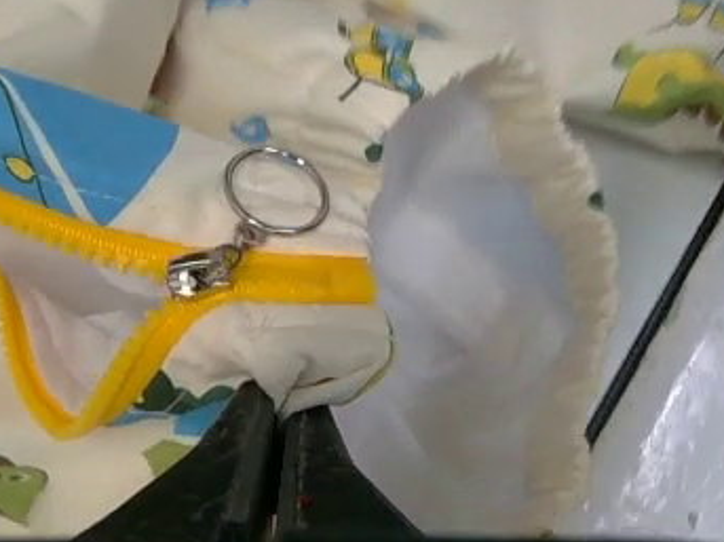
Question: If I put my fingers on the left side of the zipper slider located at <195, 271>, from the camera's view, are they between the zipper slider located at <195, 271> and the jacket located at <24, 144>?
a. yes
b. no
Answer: a

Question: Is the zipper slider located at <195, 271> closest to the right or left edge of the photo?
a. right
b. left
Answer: b

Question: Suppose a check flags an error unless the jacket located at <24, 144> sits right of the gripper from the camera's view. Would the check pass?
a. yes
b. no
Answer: b

